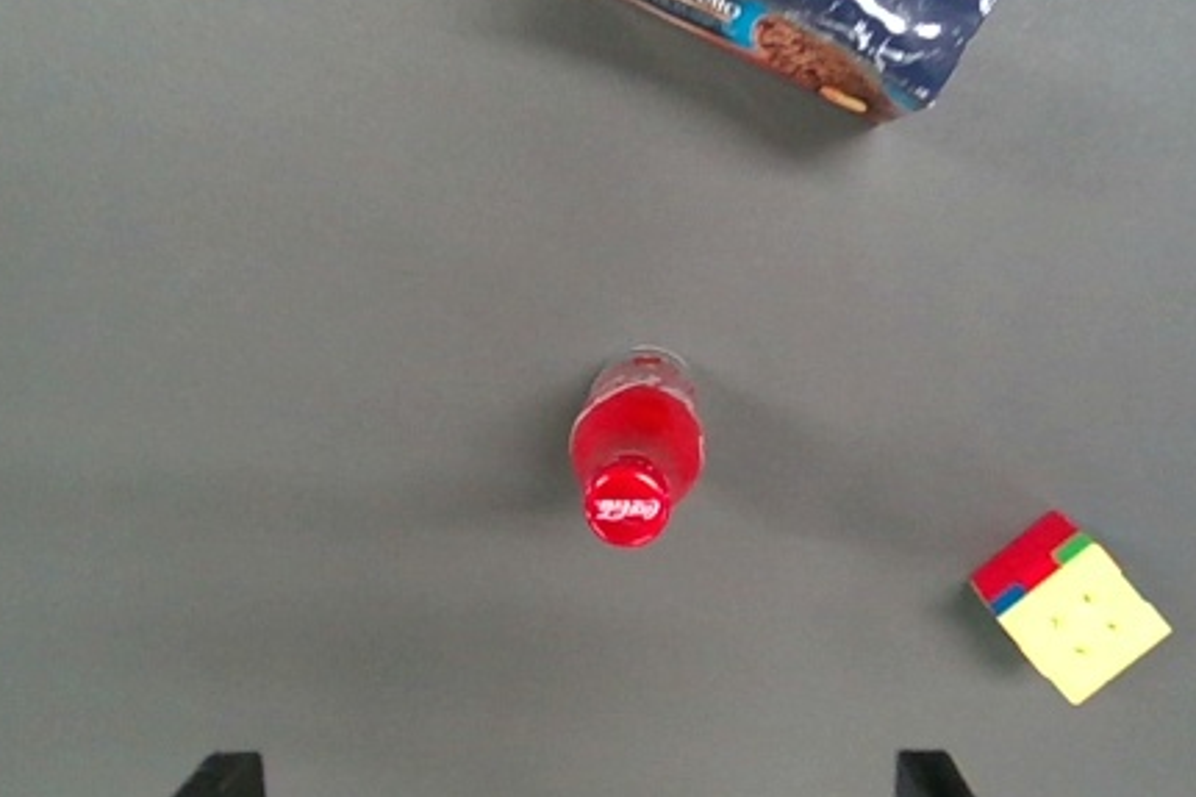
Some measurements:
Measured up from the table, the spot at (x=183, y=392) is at 0 millimetres.
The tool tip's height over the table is 371 millimetres.
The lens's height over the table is 513 millimetres.
